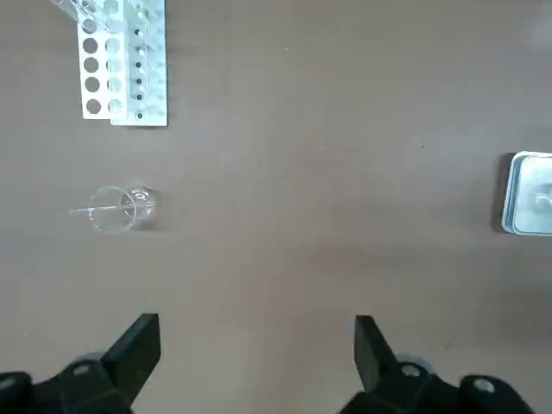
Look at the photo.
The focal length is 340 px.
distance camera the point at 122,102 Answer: 20.1in
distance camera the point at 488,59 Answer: 23.3in
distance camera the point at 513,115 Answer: 23.7in
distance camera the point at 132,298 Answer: 25.7in
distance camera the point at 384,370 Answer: 4.0in
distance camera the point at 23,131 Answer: 24.1in
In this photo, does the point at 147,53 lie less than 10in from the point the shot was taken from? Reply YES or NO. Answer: NO
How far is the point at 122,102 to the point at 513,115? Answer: 26.5in
